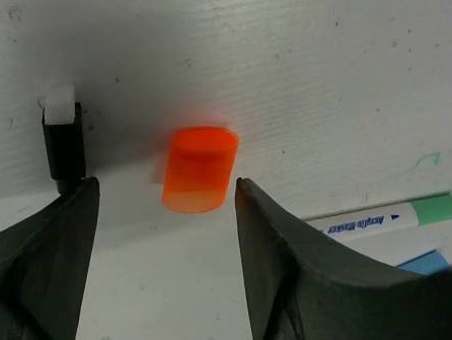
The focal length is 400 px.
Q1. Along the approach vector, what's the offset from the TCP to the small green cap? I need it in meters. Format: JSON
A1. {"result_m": 0.024}

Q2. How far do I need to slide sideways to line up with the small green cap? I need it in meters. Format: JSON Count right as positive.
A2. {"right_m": 0.140}

